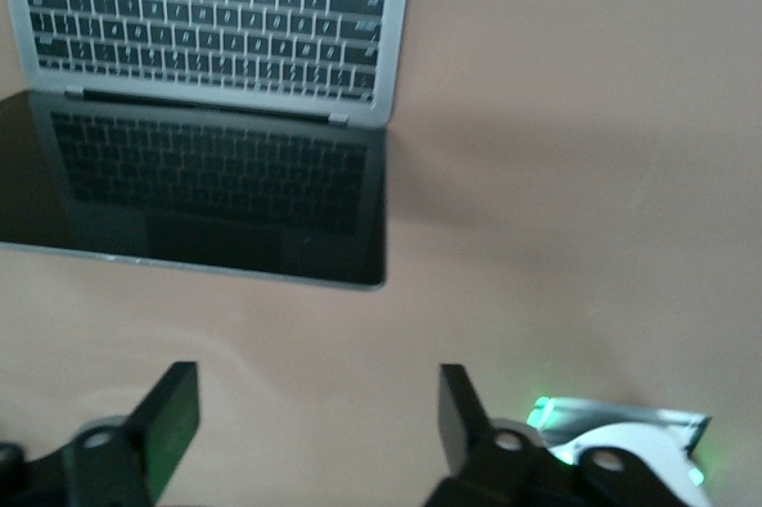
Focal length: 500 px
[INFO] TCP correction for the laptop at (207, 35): Left by 101 millimeters, then up by 162 millimeters
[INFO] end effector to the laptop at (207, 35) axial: 241 millimeters
